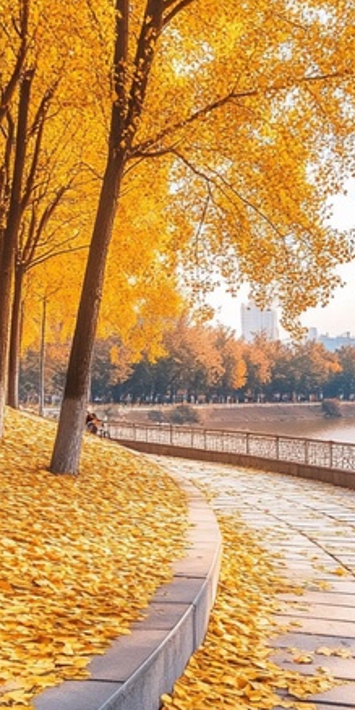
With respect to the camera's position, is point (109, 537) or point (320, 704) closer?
point (320, 704)

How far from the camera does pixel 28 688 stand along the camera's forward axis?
3344 millimetres

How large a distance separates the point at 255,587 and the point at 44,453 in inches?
249

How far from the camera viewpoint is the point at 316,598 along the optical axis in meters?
6.84

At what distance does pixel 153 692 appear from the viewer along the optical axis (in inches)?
154

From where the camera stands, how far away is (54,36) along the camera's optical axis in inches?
502

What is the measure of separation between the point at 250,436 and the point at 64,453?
591 inches

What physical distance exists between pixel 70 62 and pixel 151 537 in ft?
29.0

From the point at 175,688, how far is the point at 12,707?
57.4 inches

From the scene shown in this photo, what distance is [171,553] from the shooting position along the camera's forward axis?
21.7 feet

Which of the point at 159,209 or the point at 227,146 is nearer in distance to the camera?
the point at 227,146

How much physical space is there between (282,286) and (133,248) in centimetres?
858

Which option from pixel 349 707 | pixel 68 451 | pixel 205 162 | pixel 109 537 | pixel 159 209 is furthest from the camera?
pixel 159 209

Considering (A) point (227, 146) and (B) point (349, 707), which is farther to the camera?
(A) point (227, 146)

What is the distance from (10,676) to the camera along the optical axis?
347 centimetres

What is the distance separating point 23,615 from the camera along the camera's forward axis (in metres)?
4.47

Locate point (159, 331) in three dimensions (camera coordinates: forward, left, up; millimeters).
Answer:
(27357, 556, 828)

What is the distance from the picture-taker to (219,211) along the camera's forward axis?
12753 mm

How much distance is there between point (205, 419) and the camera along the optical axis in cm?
7357

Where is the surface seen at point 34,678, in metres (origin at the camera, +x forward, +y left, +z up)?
(3.47, 0.56, -1.28)

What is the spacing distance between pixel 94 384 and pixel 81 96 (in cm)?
6644

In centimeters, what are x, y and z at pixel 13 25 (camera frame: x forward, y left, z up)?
(1312, 262, 531)

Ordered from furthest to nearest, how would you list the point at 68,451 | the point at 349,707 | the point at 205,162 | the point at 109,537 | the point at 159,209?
the point at 159,209
the point at 205,162
the point at 68,451
the point at 109,537
the point at 349,707
